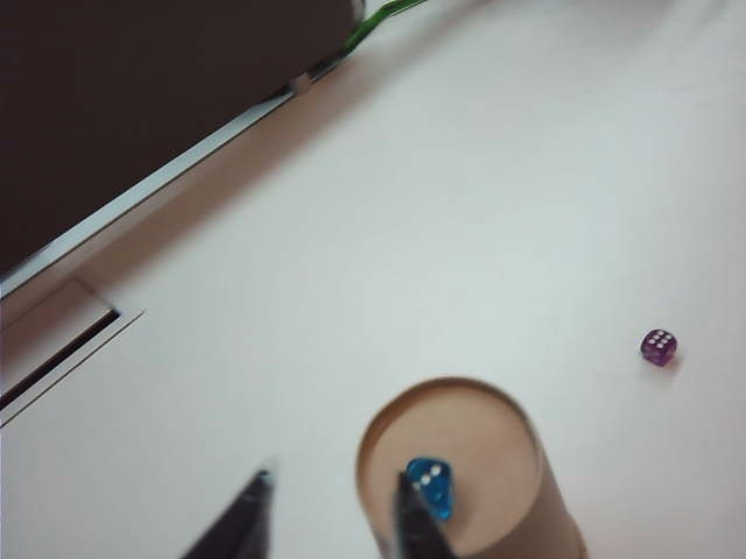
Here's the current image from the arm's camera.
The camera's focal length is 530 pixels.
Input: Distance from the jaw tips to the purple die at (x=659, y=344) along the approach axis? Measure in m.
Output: 0.14 m
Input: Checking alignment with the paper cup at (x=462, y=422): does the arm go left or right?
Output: right
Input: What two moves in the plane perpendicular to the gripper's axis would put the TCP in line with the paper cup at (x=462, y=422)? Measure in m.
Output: right 0.03 m; down 0.03 m
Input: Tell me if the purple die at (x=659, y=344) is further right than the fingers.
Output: yes
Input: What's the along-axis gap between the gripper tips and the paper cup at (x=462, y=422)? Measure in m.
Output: 0.05 m
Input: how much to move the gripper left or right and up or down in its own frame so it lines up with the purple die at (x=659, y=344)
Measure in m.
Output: right 0.14 m; down 0.07 m
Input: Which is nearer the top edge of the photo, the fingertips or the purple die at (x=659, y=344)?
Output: the purple die at (x=659, y=344)
